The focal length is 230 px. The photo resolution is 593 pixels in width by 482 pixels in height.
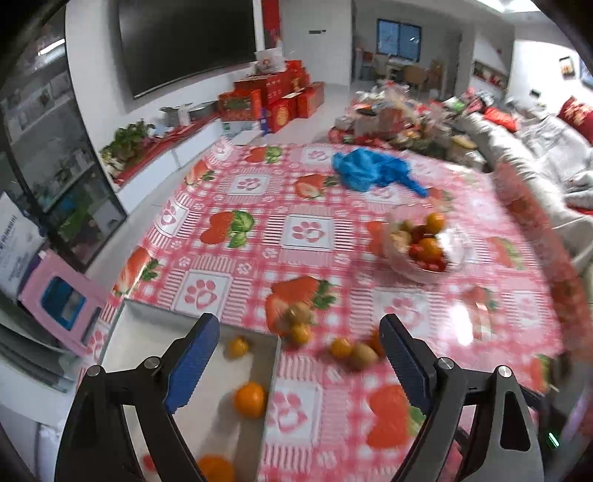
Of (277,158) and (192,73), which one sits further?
(192,73)

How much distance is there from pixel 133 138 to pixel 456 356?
183.5 centimetres

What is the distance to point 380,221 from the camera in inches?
13.97

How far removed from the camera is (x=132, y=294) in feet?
0.868

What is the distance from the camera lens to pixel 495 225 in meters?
0.348

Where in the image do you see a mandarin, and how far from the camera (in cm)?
(250, 400), 16.9 cm

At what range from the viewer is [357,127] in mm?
938

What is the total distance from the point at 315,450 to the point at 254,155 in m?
0.567

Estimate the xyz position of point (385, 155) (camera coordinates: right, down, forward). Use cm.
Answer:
(19.0, -21.6, 44.6)

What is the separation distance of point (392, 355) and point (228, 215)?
0.346 meters

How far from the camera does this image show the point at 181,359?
71 mm

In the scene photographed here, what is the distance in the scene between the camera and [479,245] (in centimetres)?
31.6

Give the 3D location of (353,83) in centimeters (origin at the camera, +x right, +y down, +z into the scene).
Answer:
(116.4, -365.8, 383.0)

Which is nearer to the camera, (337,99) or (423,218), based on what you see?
(423,218)

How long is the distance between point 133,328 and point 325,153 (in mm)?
517

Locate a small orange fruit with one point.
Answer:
[237,347]

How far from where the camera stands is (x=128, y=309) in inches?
9.26

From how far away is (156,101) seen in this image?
1.265m

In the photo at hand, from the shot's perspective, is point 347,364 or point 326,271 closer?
point 347,364
